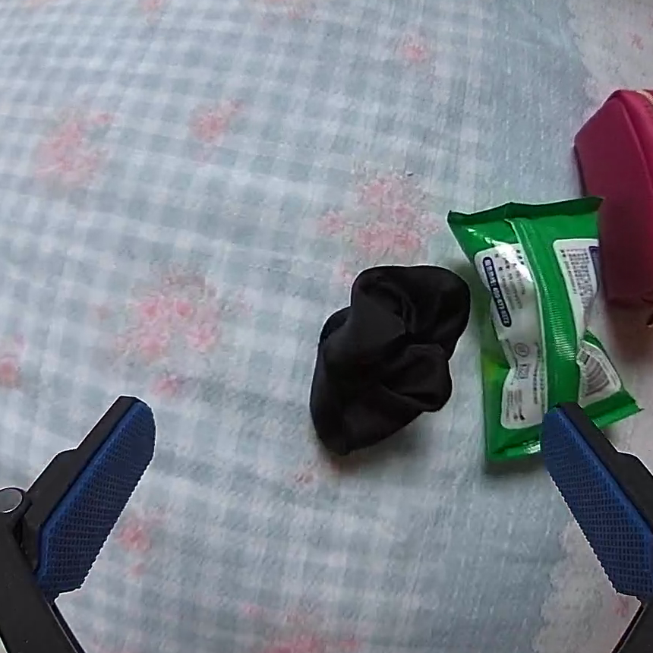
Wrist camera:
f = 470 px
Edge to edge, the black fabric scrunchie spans 1.9 inches.
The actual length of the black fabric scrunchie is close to 2.8 inches.
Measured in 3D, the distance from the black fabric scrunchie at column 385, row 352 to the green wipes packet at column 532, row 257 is 2.9 inches.
